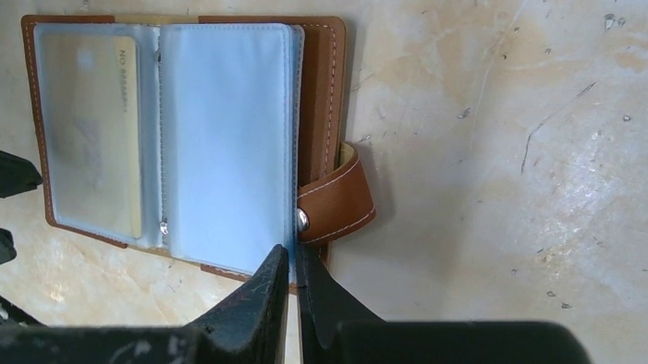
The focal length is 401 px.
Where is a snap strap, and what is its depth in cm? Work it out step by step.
Position in the image: (340, 199)
Edge pixels: (298, 205), (367, 182)
Size in pixels = √((367 − 298)² + (205 − 182)²) = 73 px
Physical size ≈ 2.6 cm
Depth = focal length × physical size ÷ size in pixels = 401 × 2.6 ÷ 73 = 14.3 cm
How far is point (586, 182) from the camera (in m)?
0.12
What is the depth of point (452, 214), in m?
0.13
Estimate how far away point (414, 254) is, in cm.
14.2
